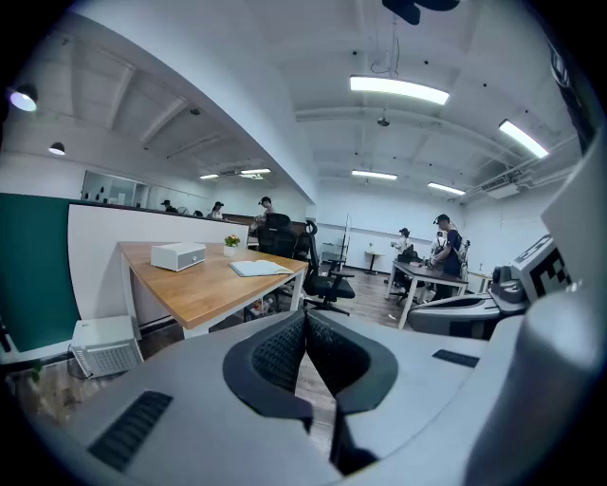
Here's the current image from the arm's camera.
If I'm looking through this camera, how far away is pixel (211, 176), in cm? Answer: approximately 522.9 centimetres
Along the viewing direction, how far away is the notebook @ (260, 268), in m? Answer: approximately 0.736 metres
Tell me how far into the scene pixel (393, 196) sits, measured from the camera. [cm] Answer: approximately 450.7 centimetres
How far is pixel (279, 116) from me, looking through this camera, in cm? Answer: approximately 208.1 centimetres
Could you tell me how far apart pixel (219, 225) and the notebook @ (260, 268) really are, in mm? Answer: approximately 1019 millimetres
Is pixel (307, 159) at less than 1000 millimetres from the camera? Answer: no
